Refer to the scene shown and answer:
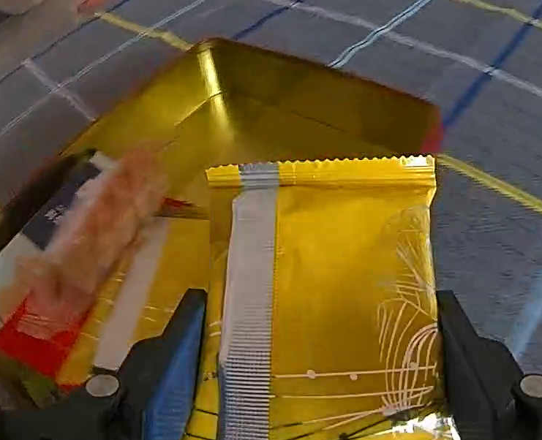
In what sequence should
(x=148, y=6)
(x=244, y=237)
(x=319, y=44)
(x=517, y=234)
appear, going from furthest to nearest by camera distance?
(x=148, y=6) > (x=319, y=44) > (x=517, y=234) > (x=244, y=237)

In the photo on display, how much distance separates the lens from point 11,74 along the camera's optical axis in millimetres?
424

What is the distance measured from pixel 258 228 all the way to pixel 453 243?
0.461 ft

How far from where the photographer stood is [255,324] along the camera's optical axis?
10.5cm

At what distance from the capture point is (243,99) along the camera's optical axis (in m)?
0.312

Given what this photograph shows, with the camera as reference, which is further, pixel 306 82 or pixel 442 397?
pixel 306 82

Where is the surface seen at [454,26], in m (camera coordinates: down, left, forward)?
(-0.169, -0.160, 0.345)

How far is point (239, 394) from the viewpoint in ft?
0.314

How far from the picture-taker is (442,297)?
0.343 ft

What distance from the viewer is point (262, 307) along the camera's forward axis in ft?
0.353

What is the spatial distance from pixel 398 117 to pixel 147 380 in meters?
0.200

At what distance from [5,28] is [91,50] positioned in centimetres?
250.9

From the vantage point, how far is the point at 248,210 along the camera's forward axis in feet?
0.406

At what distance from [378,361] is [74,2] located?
106.30 inches

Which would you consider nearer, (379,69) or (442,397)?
(442,397)

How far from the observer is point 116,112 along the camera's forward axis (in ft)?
0.849

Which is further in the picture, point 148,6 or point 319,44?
point 148,6

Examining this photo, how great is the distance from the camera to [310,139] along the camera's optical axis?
0.280m

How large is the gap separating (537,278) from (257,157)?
0.589ft

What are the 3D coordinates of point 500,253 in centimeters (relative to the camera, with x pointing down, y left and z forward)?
(2.0, -11.8, 21.1)

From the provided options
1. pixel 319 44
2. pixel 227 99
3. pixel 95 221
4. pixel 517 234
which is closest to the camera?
pixel 95 221

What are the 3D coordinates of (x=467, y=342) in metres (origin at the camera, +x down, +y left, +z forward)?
(0.027, -0.041, 0.088)

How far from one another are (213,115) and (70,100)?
0.152 meters
